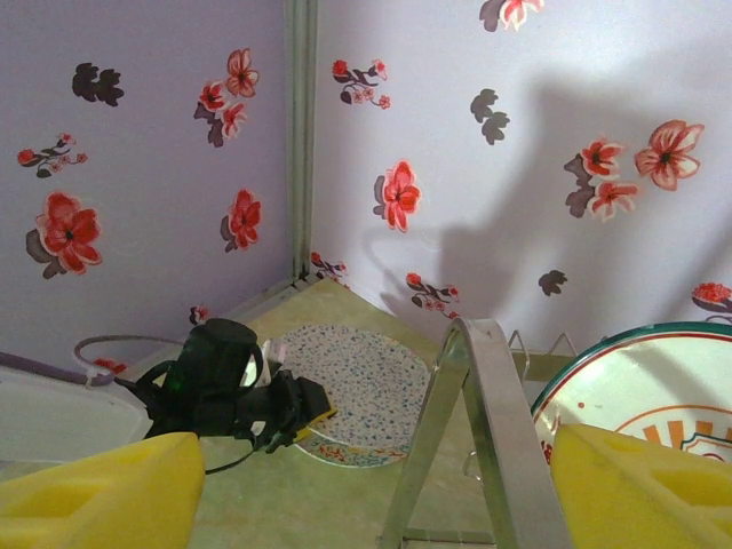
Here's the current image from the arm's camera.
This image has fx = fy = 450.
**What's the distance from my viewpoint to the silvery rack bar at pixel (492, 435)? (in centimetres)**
18.1

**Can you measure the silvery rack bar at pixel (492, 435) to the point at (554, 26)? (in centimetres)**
46.5

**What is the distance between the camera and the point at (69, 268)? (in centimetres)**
58.8

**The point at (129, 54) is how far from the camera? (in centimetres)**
52.7

